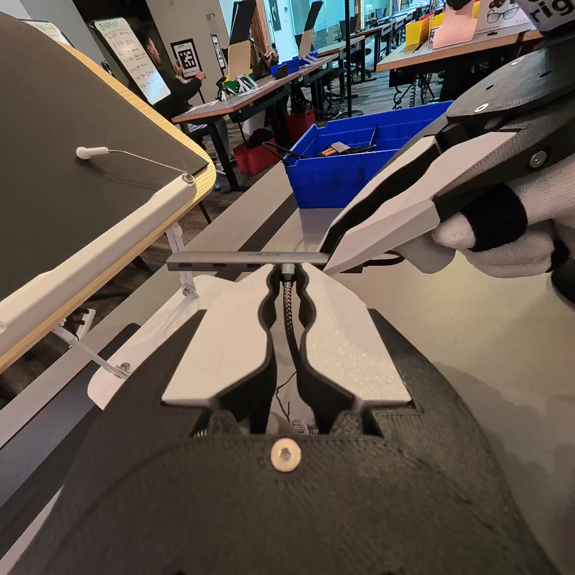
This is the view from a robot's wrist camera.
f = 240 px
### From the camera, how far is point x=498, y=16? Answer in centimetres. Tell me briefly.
Somewhere near 122.4 cm.

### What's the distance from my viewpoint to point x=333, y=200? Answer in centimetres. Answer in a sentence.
The depth is 47.1 cm.

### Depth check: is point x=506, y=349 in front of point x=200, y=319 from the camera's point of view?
Nope

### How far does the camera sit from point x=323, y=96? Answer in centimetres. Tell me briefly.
Depth: 368.8 cm.

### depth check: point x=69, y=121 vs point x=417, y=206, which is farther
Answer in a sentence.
Point x=69, y=121 is further away.

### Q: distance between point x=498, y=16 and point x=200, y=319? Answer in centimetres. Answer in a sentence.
That's roughly 210.4 cm.

